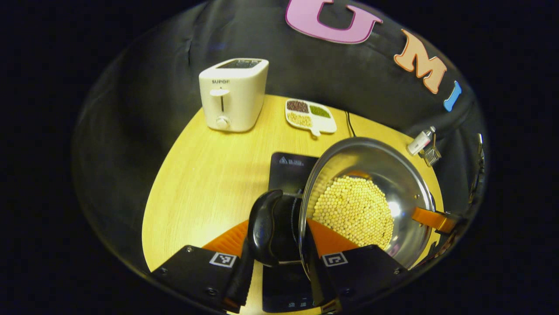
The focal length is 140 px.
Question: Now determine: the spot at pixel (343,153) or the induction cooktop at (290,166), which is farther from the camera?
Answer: the induction cooktop at (290,166)

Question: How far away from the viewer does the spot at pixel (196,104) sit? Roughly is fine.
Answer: 44 centimetres

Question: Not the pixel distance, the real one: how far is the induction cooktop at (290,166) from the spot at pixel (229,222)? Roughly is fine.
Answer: 15 centimetres

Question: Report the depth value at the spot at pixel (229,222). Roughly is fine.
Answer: 20 centimetres

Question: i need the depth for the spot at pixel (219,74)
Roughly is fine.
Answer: 19 centimetres

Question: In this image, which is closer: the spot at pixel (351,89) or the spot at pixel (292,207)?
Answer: the spot at pixel (292,207)

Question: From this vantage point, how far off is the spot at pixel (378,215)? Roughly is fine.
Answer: 18 centimetres

